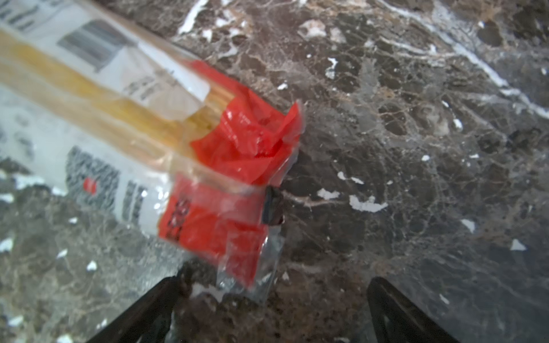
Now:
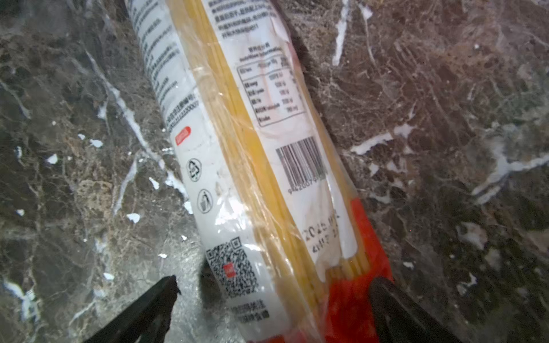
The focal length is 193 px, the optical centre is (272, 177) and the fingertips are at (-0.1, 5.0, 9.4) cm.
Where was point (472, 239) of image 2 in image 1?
[315, 32]
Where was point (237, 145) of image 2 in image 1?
[11, 65]
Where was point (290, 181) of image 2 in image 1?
[91, 62]
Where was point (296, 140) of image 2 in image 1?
[79, 26]
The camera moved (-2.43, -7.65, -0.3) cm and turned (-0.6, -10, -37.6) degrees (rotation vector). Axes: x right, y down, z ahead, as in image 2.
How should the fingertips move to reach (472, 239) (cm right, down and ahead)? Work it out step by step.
In image 1: (315, 32)
Lens distortion: small
Corrected for the turn = (315, 32) rotated by (0.6, 10, 37.6) degrees = (442, 88)
Disparity in y = 88 - 239 = -151 px
Pixels from centre = 88 - 177 = -89 px
Depth = (focal length * move down - pixels from centre * move ahead) / disparity = (193 * (-7.65) - (-89) * (-0.3)) / (-151) = (-1476.45 - 26.7) / (-151) = -1503.15 / (-151) = 10.0 cm
Right of the camera ≈ 10.5 cm
Down from the camera ≈ 3.0 cm
From the fingertips = (right, down, depth) - fingertips = (10.5, 3.0, 10.0) - (-0.1, 5.0, 9.4) = (10.6, -2.0, 0.6) cm
Between the fingers? no
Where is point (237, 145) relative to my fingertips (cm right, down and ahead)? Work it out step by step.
In image 1: (11, 65)
Lens distortion: small
Corrected for the turn = (11, 65) rotated by (0.6, 10, 37.6) degrees = (183, -28)
Disparity in y = -28 - 145 = -173 px
Pixels from centre = -28 - 177 = -205 px
Depth = (focal length * move down - pixels from centre * move ahead) / disparity = (193 * (-7.65) - (-205) * (-0.3)) / (-173) = (-1476.45 - 61.5) / (-173) = -1537.95 / (-173) = 8.9 cm
Right of the camera ≈ -1.6 cm
Down from the camera ≈ -1.3 cm
From the fingertips = (right, down, depth) - fingertips = (-1.6, -1.3, 8.9) - (-0.1, 5.0, 9.4) = (-1.5, -6.3, -0.5) cm
Between the fingers? no
